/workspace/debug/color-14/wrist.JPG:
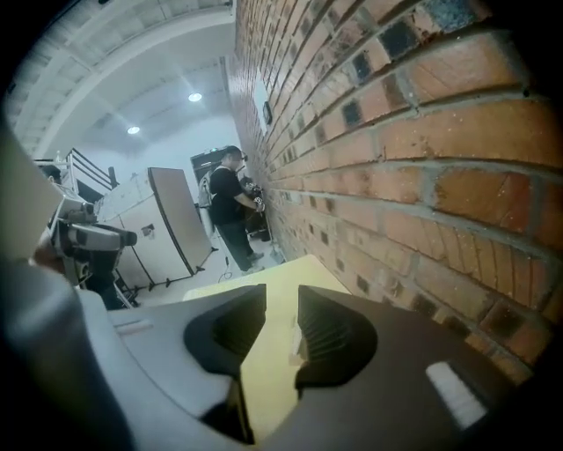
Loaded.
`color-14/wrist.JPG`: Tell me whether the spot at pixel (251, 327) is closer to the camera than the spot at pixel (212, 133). yes
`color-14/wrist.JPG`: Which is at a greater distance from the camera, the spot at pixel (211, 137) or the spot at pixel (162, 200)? the spot at pixel (211, 137)
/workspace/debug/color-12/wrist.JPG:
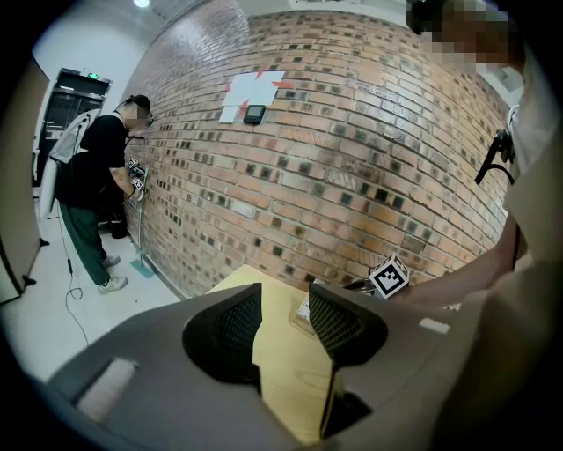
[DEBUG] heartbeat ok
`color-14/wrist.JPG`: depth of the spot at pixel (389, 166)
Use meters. 0.15 metres
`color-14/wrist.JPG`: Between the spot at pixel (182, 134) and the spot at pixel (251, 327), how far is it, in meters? 6.65 metres
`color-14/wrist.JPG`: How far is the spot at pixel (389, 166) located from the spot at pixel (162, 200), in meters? 2.42 metres
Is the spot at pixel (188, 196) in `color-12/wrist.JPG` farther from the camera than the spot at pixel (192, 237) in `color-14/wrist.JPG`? no
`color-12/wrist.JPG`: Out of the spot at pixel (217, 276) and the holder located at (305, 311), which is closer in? the holder located at (305, 311)
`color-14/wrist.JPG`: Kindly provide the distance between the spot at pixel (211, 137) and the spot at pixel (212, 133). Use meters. 0.19 metres
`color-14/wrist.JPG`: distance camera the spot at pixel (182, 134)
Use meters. 4.01 metres
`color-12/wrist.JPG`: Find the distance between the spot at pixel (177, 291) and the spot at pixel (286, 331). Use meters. 1.16 metres
